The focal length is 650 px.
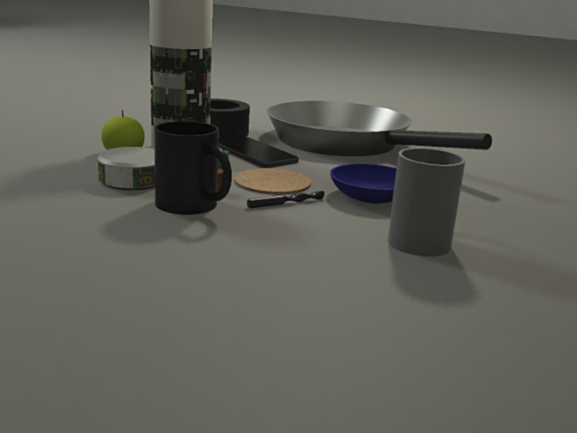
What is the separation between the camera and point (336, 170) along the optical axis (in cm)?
83.8

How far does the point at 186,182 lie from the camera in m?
0.713

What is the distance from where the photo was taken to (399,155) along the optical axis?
65.3cm

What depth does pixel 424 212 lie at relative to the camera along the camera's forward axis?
25.33 inches

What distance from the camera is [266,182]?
2.765 feet

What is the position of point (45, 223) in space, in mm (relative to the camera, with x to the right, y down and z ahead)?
(-257, 8, 676)

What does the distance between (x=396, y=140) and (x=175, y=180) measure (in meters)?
0.398

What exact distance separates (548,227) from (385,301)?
30.4 centimetres

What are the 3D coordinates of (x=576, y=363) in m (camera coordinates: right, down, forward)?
(0.215, 0.110, 0.489)

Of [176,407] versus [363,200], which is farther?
[363,200]

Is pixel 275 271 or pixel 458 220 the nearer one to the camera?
pixel 275 271

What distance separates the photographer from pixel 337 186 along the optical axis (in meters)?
0.798

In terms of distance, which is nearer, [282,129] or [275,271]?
[275,271]

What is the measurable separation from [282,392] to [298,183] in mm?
447

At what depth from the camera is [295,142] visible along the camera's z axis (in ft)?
3.340

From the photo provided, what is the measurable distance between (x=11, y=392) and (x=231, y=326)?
0.542ft

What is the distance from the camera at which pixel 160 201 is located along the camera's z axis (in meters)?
0.731
